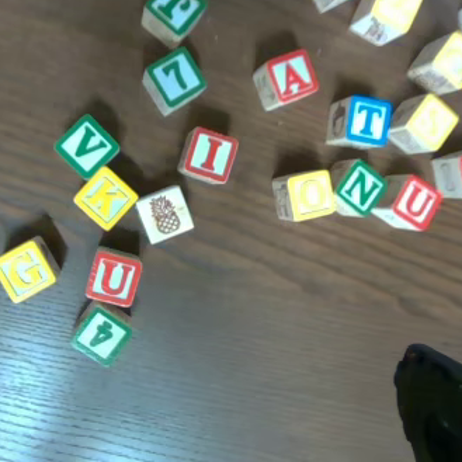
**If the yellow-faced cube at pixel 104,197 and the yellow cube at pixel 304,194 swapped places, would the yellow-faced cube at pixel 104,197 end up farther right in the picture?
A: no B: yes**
B: yes

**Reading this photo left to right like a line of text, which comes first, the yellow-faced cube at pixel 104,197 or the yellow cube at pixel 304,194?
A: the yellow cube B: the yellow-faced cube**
B: the yellow-faced cube

